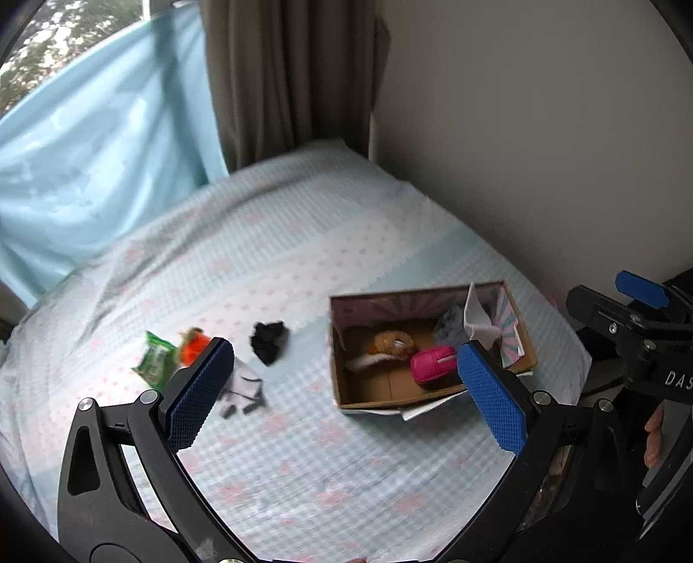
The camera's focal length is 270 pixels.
Could you figure out which of the point at (475, 285) and the point at (289, 173) is farther away?
Answer:
point at (289, 173)
Could you figure out which of the point at (341, 251) and the point at (361, 369) is farther away?
Answer:
point at (341, 251)
Could you figure out which of the point at (172, 297) and the point at (351, 130) is farther away?
Answer:
point at (351, 130)
What's the spatial distance between the point at (172, 297) and the point at (351, 130) in m? Leave out the unit.
Answer:
0.843
distance from the point at (341, 251) to the point at (289, 173) in m? Leave out the unit.
Answer:
0.307
How far away does the point at (257, 353) sit from the point where this was shot in m? Leave out the unit.
Answer:
0.437
